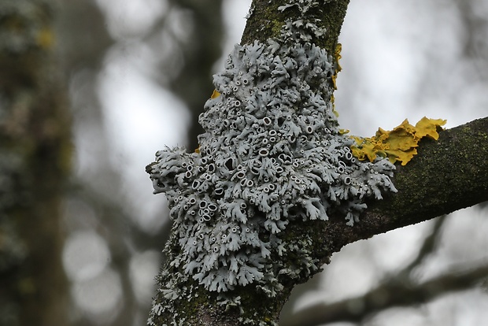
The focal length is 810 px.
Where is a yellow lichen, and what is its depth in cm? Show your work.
Position in the image: (397, 141)
Opposite edges: (353, 154), (445, 124)
Size in the image = √((445 − 353)² + (154 − 124)²) = 97 px
Physical size ≈ 2.7 cm
Distance = focal length × physical size / size in the image = 810 × 2.7 / 97 = 22.5 cm
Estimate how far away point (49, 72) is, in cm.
18.7
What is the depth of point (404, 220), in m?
0.220
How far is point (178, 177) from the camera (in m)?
0.223
